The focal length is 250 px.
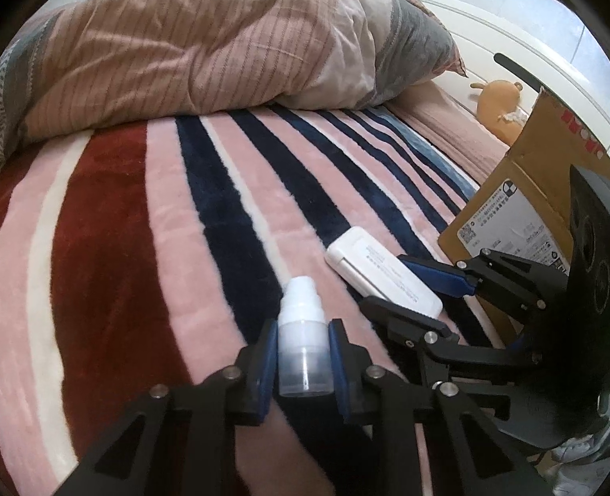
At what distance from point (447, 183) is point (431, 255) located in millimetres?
194

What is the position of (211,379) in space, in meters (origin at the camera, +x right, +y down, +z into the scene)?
(-0.032, 0.045, 0.071)

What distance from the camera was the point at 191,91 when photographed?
21.9 cm

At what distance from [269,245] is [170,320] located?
0.241 ft

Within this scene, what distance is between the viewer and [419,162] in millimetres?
334

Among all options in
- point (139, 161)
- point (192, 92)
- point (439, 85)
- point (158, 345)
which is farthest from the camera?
point (439, 85)

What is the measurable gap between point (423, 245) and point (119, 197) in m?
0.25

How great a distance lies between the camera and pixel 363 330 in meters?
0.13

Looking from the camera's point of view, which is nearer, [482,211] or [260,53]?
[482,211]

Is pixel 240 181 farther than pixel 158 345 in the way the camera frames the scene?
Yes

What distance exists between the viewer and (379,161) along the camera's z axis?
276 mm

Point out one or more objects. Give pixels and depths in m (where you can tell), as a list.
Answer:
- flat white case [368, 263]: 0.145 m
- brown plush toy [498, 105]
- open cardboard box [516, 191]
- striped blanket [124, 231]: 0.120 m

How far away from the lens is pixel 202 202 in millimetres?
154

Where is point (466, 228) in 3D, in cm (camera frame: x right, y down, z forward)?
(14.1, -1.9, 18.1)

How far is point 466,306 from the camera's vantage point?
17.1cm

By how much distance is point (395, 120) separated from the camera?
446mm

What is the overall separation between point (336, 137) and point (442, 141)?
0.28 meters

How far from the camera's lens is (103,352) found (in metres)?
0.08
